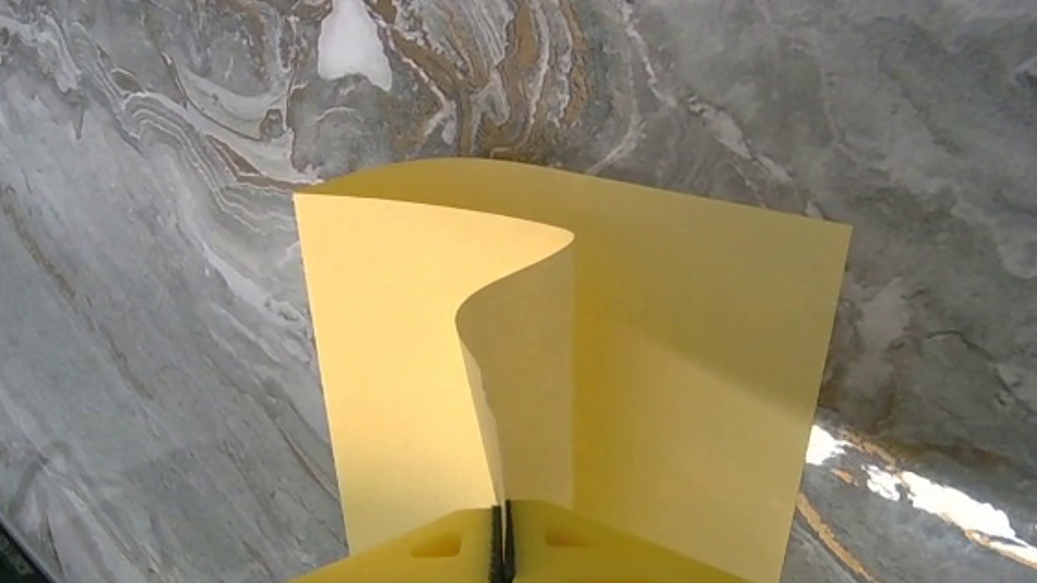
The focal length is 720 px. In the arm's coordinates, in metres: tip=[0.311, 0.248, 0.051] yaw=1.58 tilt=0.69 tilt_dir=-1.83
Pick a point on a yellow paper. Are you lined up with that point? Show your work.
Yellow paper: pixel (597, 347)
Going straight down, the gripper lands at: (632, 434)
Error right in the picture ~ -0.007 m
Error up in the picture ~ 0.015 m
Picture right, in the arm's axes = (cos(yaw), sin(yaw)) = (cos(1.58), sin(1.58)) = (-0.009, 1.000)
Picture up, in the arm's axes = (-sin(yaw), cos(yaw)) = (-1.000, -0.009)
Move = error right * picture right + error up * picture up = -0.007 * (-0.009, 1.000) + 0.015 * (-1.000, -0.009) = (-0.015, -0.007) m
New position = tip + move = (0.311, 0.248) + (-0.015, -0.007) = (0.296, 0.241) m
Distance to move = sqrt((-0.015)**2 + (-0.007)**2) = 0.017 m
Lined up (within 0.02 m)? 0.017 < 0.02, so yes
